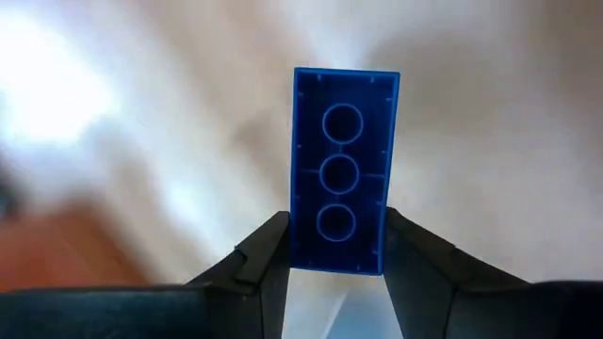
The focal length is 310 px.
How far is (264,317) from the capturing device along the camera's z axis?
65 mm

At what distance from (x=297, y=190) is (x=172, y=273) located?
28.1 centimetres

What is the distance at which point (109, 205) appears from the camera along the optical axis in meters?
0.305

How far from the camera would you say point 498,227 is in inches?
6.44

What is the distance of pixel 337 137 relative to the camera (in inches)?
3.71

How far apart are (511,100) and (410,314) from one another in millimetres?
111

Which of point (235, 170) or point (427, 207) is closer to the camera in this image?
point (427, 207)

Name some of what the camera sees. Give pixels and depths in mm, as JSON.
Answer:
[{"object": "blue brick", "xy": [341, 169], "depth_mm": 96}]

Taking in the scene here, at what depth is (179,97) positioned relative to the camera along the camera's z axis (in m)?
0.209

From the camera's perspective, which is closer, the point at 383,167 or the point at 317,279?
the point at 383,167

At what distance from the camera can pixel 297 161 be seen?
0.096 metres

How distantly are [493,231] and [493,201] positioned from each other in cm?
1.9

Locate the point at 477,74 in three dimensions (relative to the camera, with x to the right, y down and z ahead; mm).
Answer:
(78, -44, 137)

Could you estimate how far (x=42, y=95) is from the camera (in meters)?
0.269

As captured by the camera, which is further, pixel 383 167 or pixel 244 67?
pixel 244 67

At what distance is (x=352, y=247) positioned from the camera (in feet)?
0.322

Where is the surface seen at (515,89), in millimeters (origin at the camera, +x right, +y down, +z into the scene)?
(93, -36, 133)

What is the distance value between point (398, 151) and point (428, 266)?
107mm
